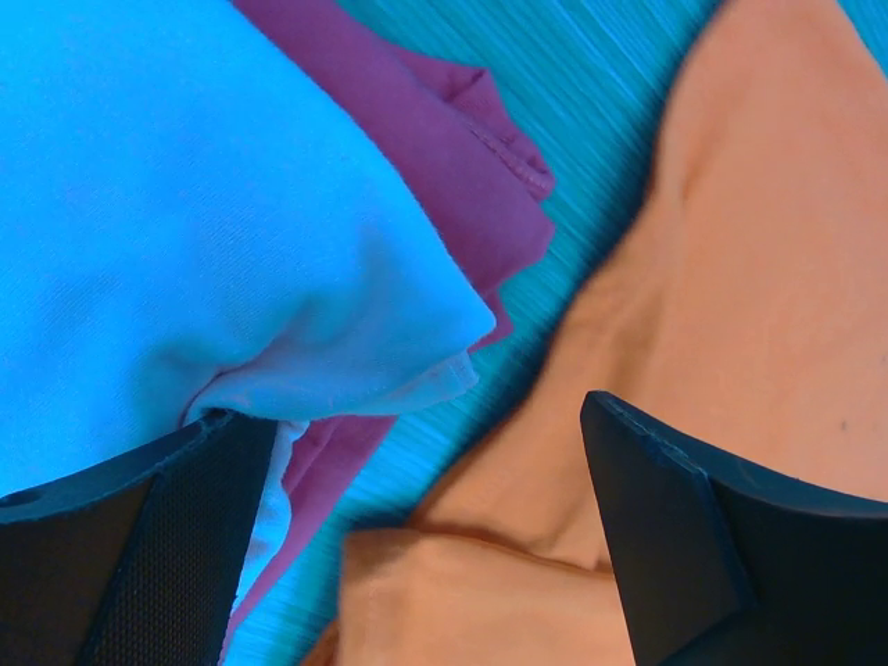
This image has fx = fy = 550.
Q: Which half of a non-mirrored copy of this photo contains the part of the orange cloth seen at (736, 315), right or left?
(A) right (B) left
A: (A) right
Q: Suppose a camera move to centre the orange cloth seen at (736, 315) is too small. Which side of centre will the orange cloth seen at (736, 315) still be on, right or left?
(A) right (B) left
A: (A) right
